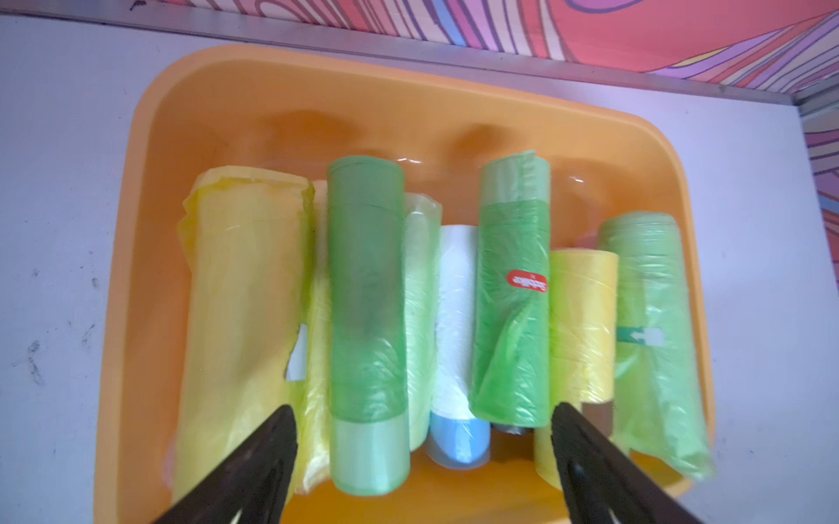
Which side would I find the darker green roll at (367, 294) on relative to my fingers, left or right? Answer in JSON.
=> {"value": "left"}
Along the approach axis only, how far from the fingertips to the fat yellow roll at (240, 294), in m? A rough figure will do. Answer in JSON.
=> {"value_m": 0.04}
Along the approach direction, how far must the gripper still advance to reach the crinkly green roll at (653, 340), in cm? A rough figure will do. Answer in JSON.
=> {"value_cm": 8}
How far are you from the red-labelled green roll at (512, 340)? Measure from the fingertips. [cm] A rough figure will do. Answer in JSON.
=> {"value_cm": 8}
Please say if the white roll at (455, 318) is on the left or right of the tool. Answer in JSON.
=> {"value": "right"}
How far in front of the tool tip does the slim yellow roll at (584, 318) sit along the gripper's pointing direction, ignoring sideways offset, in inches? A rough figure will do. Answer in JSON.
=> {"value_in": 3}
